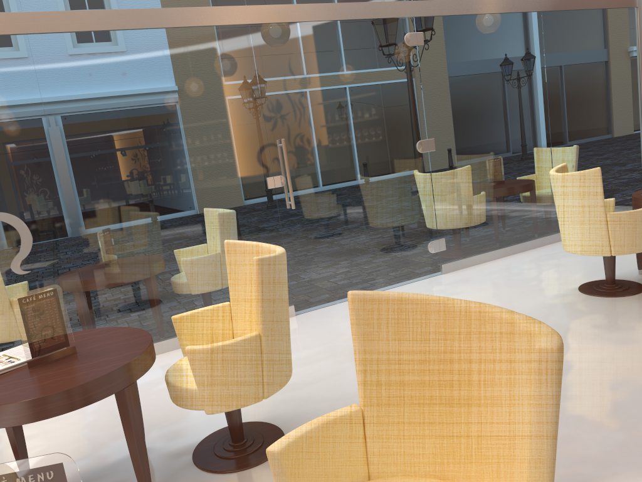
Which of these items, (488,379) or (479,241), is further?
(479,241)

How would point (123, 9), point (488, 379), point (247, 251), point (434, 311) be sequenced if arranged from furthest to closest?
point (123, 9) → point (247, 251) → point (434, 311) → point (488, 379)

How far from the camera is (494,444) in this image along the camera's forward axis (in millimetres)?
1454

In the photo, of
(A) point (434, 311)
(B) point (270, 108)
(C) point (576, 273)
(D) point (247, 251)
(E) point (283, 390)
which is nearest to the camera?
(A) point (434, 311)

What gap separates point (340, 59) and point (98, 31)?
1997 millimetres

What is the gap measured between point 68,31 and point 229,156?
4.76 feet

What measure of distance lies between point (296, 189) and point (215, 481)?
2.78m

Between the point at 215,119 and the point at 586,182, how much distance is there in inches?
113

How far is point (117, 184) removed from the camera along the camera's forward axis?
13.8ft

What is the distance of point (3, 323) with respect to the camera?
397 cm

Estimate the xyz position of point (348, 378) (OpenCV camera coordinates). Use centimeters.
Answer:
(17, 86, 350)

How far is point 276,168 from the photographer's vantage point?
476cm

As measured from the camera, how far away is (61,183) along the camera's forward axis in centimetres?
405

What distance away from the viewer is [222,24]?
4439 millimetres

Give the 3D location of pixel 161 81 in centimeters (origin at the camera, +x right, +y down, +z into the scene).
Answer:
(-123, -123, 429)

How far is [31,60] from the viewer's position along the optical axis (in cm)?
390

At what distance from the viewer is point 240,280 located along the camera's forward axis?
120 inches

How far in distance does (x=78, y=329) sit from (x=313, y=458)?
317 cm

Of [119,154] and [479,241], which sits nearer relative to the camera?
[119,154]

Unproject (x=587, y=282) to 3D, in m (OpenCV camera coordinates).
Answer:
(2.26, 0.35, 4.72)

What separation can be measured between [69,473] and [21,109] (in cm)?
364

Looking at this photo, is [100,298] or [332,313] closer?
[100,298]

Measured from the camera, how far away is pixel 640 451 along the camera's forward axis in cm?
235
